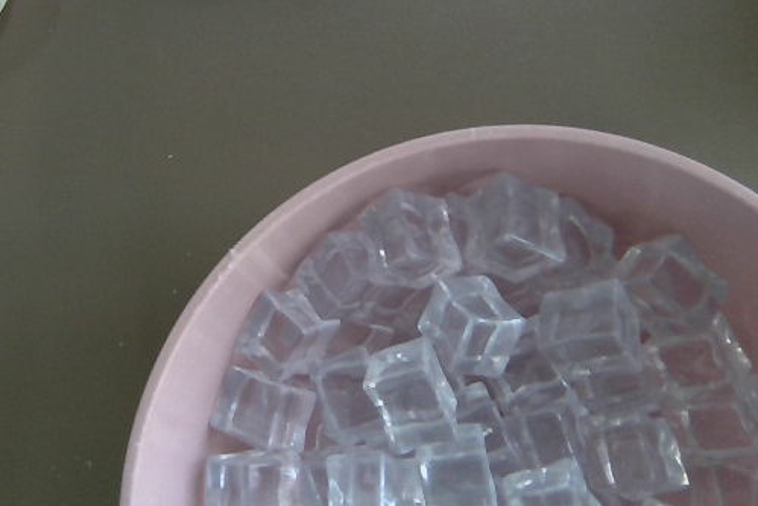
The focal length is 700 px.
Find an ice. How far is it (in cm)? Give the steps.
Location: (266, 414)
Edge pixels: (219, 398), (307, 426)
Size in pixels = √((307 − 219)² + (426 − 398)²) = 92 px
Physical size ≈ 2.9 cm
Distance = focal length × physical size ÷ size in pixels = 700 × 2.9 ÷ 92 = 22.1 cm
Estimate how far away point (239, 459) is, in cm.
21.8
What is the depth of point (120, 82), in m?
0.288
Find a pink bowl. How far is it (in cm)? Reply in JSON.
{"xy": [650, 190], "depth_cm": 18.5}
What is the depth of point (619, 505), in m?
0.204
